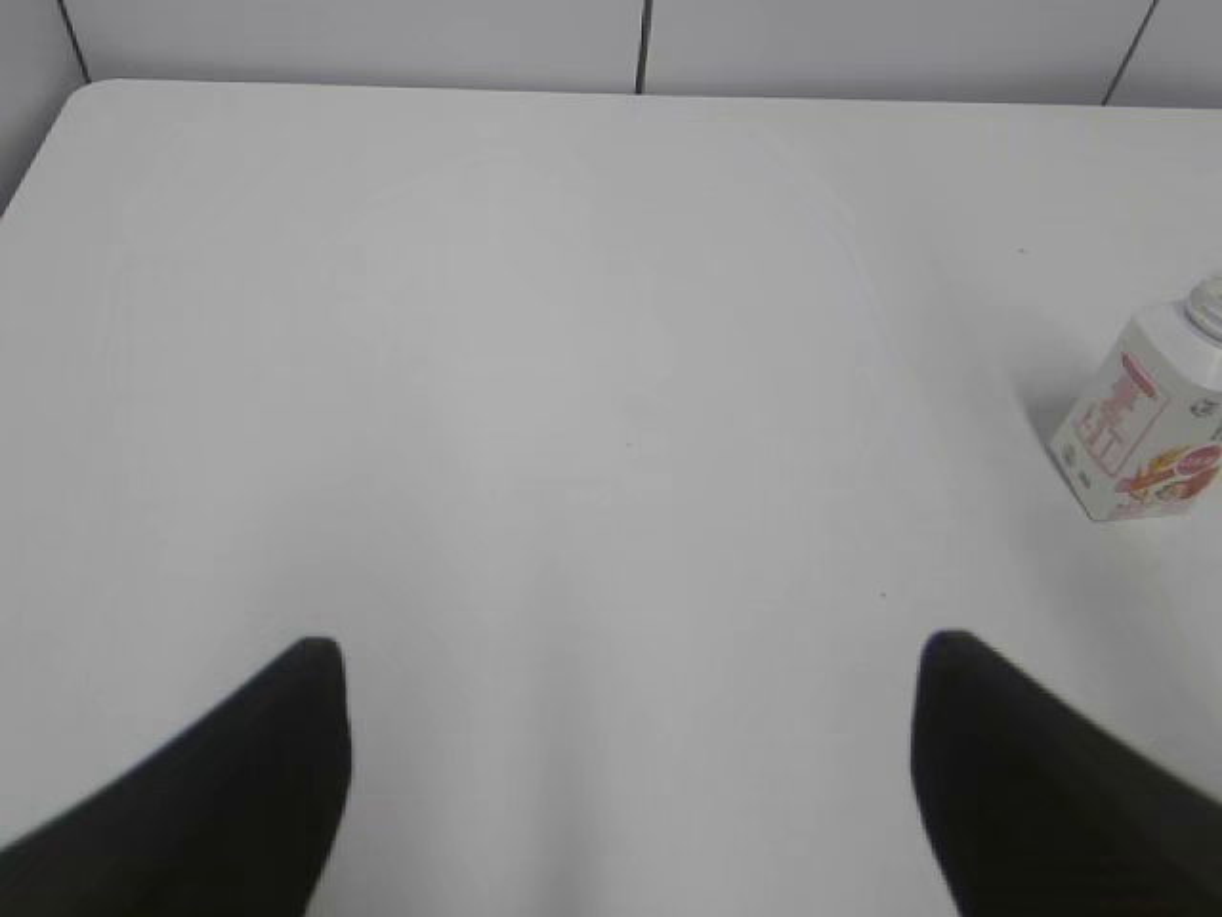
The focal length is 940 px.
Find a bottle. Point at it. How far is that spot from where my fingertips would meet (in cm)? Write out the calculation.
Where the fingertips would meet: pixel (632, 704), depth ~ 12.0 cm
Bottle: pixel (1135, 447), depth ~ 43.7 cm
Ahead = object depth - fingertip depth = 43.7 - 12.0 = 31.7 cm
Right of the fingertips ~ 23.9 cm
Down from the fingertips ~ -2.6 cm
Distance = sqrt(ahead**2 + right**2 + down**2) = sqrt(31.7**2 + 23.9**2 + (-2.6)**2) = 39.8 cm
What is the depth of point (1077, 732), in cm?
9.2
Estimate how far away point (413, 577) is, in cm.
42.0
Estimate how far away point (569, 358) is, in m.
0.52
